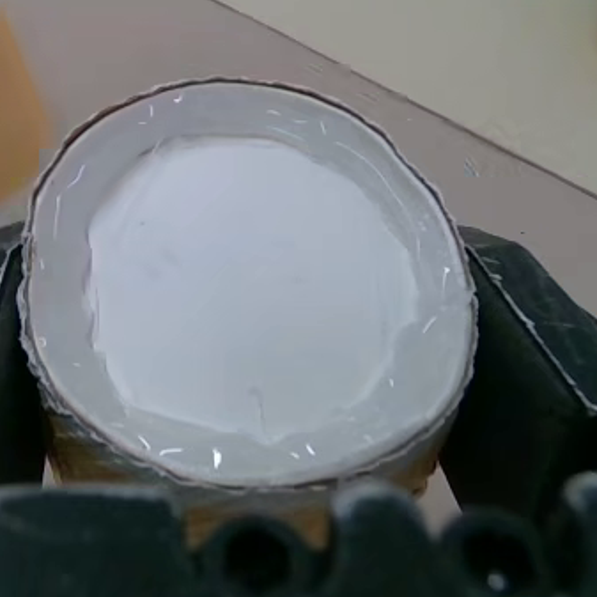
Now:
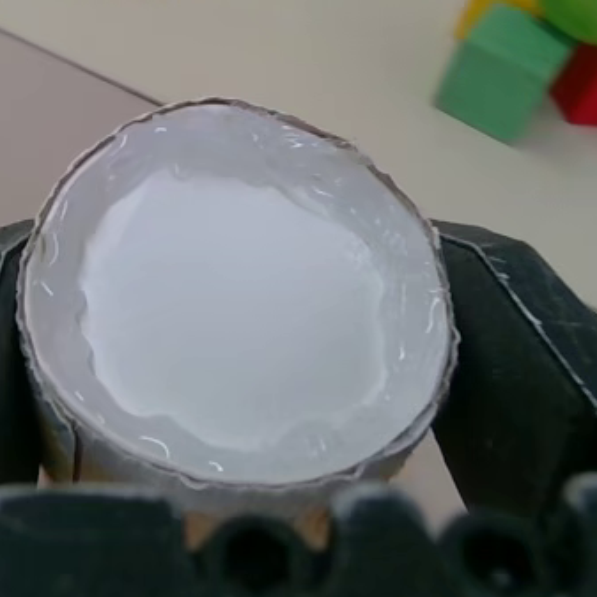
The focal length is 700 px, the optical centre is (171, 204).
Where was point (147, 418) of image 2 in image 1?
moved
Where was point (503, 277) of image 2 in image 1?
on the gripper
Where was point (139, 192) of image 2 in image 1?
moved
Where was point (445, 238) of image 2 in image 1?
on the gripper
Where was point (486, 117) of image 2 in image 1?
out of view
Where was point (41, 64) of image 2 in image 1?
[556, 202]
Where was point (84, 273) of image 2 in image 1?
moved
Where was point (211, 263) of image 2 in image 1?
moved
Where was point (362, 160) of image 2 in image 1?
moved
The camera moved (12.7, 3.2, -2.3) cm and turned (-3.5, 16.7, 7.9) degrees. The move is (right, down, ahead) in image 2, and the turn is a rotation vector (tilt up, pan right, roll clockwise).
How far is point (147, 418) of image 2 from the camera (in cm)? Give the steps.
Same point in image 1: it moved, so can't triangulate
Depth ~ 6.8 cm
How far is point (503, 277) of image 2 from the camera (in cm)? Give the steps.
Same point in image 1: it moves with the camera, so can't triangulate
Depth ~ 7.4 cm
